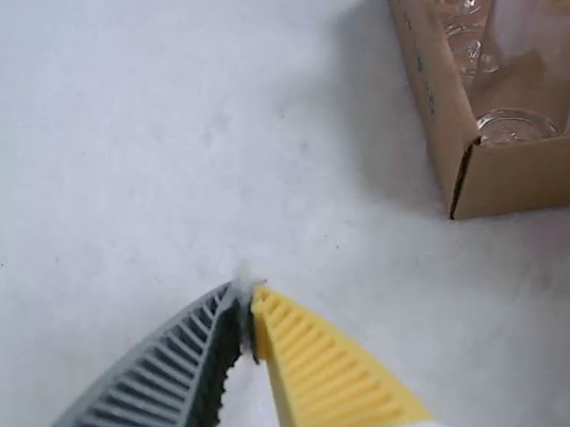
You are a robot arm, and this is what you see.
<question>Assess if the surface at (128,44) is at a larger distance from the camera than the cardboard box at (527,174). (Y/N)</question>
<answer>Y.</answer>
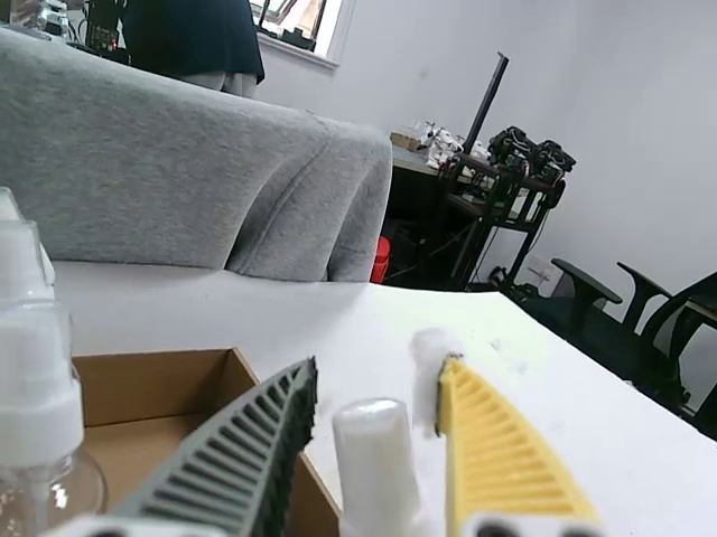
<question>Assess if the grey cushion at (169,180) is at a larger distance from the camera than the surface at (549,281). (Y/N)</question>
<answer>N.</answer>
